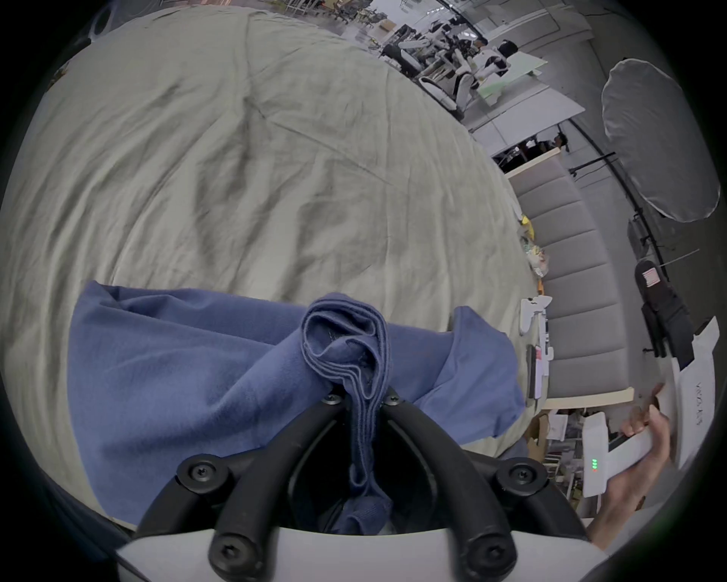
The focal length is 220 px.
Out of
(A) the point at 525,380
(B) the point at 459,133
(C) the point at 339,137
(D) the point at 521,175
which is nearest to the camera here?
(C) the point at 339,137

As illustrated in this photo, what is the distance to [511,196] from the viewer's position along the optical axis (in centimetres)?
77.3

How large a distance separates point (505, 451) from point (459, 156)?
0.689 metres

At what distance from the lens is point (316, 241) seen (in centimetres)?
15.9

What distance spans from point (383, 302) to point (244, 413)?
0.444 feet

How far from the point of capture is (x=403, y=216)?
23.4 cm

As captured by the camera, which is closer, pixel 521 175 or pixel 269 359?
pixel 269 359

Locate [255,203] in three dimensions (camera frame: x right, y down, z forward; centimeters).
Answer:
(-7.8, -6.4, 13.6)

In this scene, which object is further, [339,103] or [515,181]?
[515,181]

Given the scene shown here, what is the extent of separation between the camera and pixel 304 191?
0.163m

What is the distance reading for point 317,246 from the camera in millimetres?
158

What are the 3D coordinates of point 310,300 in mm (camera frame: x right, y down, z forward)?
(-36, 5, 143)

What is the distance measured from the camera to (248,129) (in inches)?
5.57

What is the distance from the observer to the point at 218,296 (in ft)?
0.336

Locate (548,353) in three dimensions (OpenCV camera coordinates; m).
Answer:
(0.669, 0.223, 0.574)

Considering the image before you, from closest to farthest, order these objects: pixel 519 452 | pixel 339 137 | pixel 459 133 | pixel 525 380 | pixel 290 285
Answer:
pixel 290 285
pixel 339 137
pixel 519 452
pixel 525 380
pixel 459 133

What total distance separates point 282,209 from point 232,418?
141 mm

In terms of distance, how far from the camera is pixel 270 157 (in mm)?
150

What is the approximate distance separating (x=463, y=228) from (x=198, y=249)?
36.0 centimetres

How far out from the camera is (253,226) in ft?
0.431

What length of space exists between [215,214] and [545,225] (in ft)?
3.676

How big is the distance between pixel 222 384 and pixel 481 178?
735 mm

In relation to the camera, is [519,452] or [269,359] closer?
[269,359]
